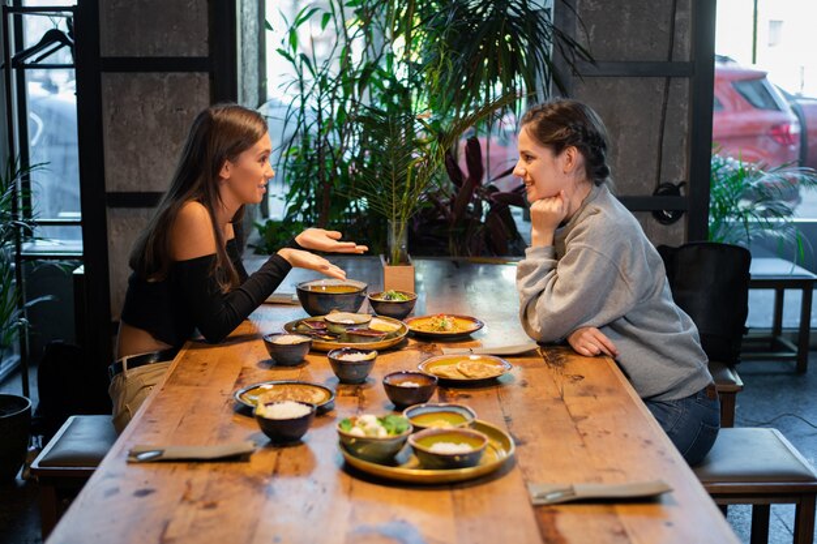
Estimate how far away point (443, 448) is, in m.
1.83
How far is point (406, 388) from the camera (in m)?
2.15
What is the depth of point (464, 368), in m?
2.42
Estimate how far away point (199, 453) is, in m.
1.88
